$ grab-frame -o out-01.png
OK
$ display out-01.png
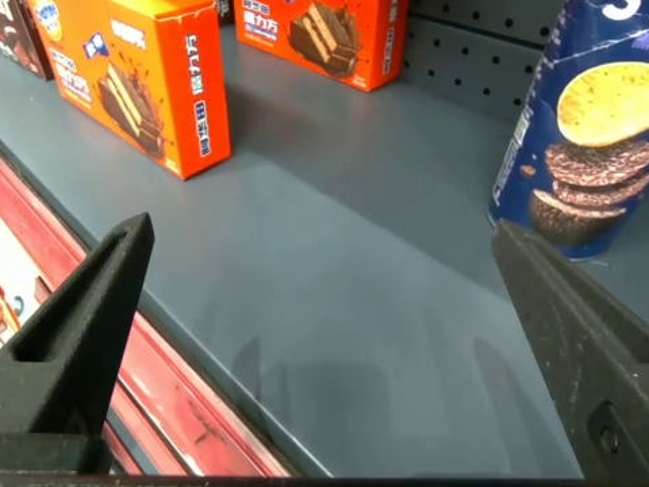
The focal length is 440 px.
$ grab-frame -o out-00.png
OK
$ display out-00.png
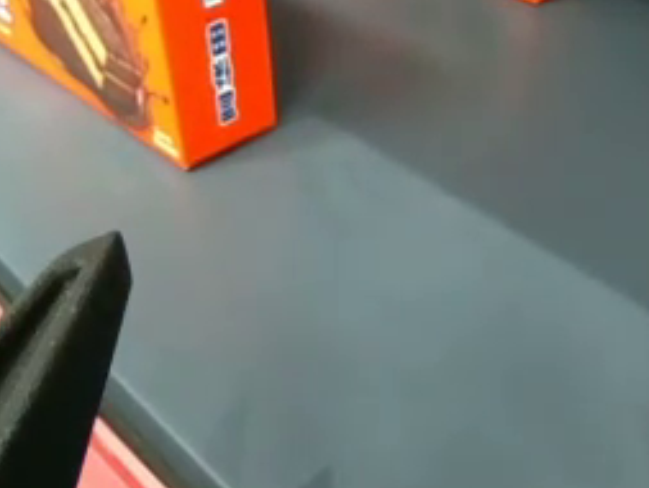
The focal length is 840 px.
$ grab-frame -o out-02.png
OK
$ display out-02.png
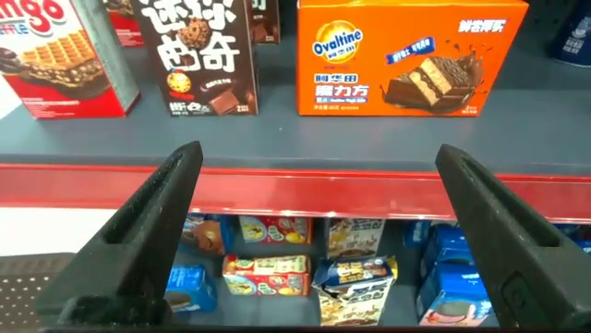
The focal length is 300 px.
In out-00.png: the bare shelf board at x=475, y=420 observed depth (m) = 0.22
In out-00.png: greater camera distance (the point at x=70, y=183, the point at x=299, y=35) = point at x=299, y=35
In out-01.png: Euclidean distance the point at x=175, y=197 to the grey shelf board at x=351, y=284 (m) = 0.12
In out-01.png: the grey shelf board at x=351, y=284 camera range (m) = 0.23
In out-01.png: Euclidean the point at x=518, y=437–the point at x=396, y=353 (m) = 0.06
